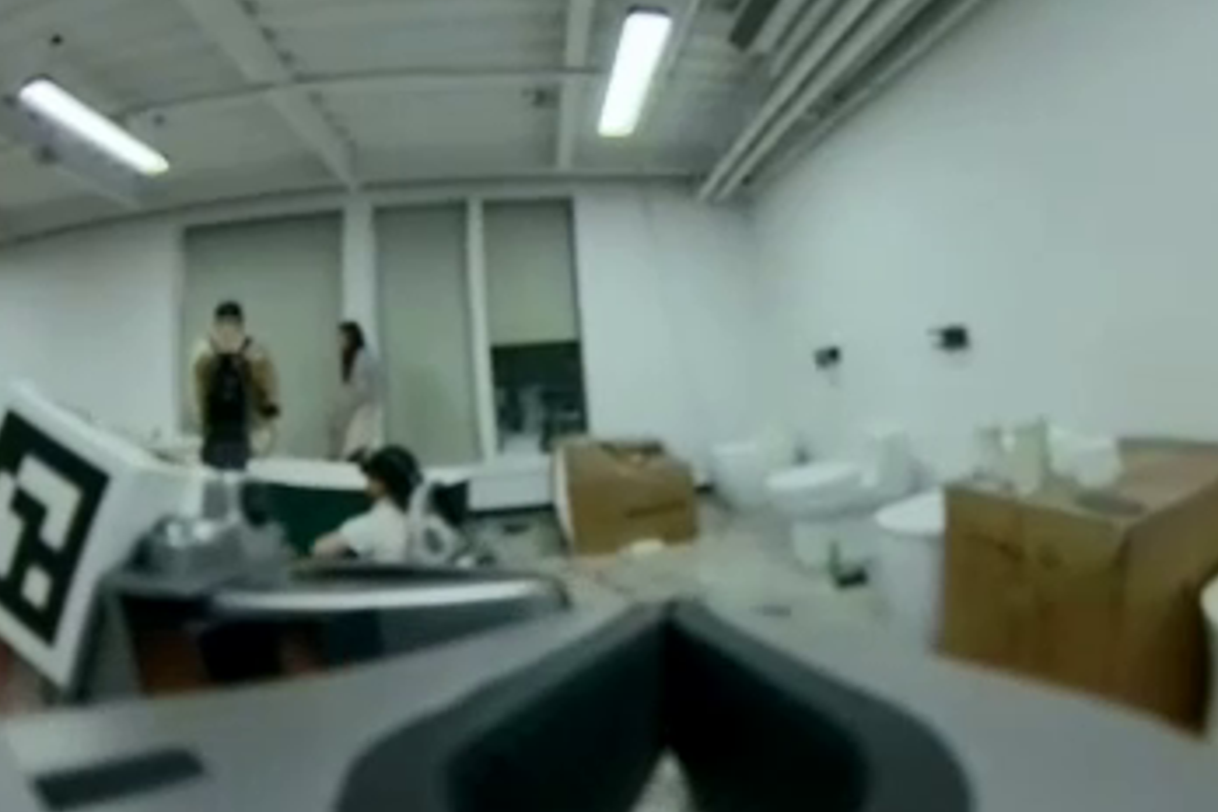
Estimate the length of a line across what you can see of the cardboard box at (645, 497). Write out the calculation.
Real size ≈ 83.3 cm
Edges: (558, 497), (694, 497)
Size in the image = 694 − 558 = 136 px
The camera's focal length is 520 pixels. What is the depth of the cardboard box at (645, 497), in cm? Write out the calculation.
Distance from the camera = focal length × real size ÷ size in the image = 520 × 83.3 ÷ 136 = 318.5 cm
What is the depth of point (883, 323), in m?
2.893
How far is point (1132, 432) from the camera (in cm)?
148.1
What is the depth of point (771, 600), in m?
2.148
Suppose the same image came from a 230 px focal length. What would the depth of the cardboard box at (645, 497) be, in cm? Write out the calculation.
Distance from the camera = focal length × real size ÷ size in the image = 230 × 83.3 ÷ 136 = 140.9 cm
